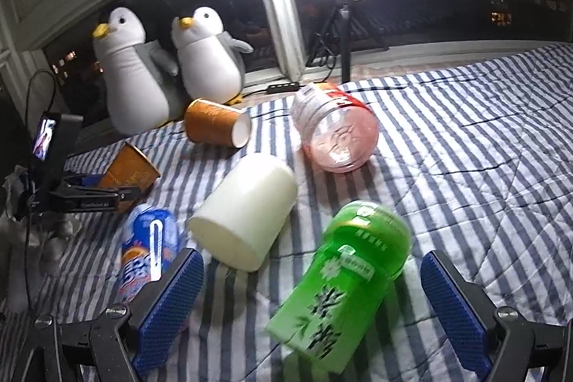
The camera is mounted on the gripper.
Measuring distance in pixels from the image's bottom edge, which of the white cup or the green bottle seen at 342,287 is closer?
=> The green bottle
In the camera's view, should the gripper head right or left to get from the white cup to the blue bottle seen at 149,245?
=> Left
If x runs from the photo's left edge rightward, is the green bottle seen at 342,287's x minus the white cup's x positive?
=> Yes
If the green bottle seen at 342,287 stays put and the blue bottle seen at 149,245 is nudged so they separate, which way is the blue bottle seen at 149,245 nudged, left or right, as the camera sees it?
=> Left
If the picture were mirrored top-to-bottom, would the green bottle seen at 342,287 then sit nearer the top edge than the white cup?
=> Yes
